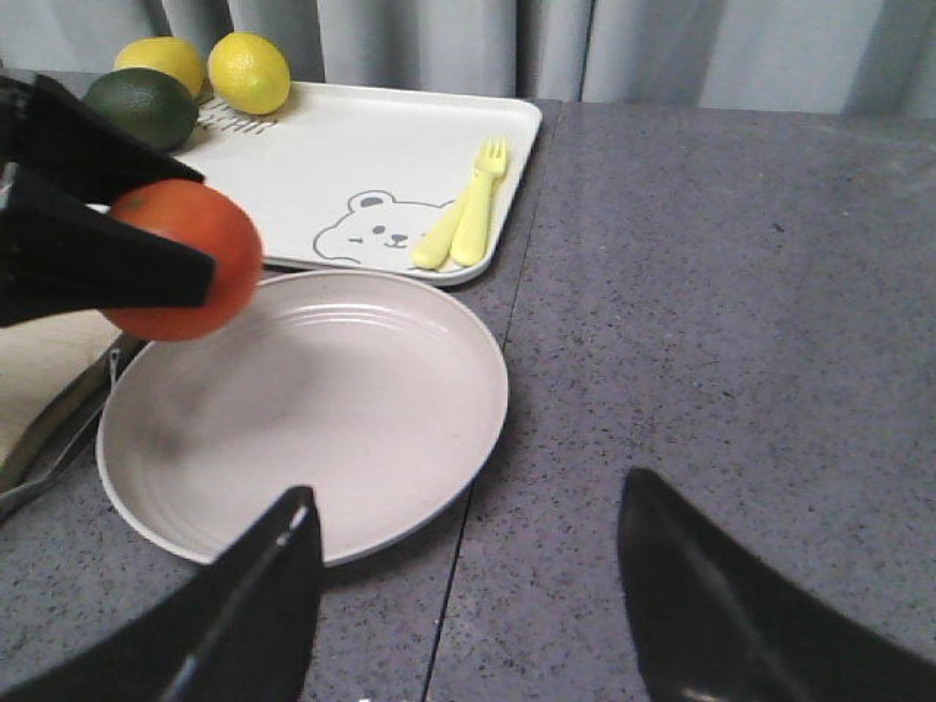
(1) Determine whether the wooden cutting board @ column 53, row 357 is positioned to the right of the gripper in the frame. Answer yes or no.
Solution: No
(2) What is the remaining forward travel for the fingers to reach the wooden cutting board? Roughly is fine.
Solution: Roughly 27 cm
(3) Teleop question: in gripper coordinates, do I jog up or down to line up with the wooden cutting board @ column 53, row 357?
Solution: Down
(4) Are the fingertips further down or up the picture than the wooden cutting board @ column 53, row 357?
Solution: Down
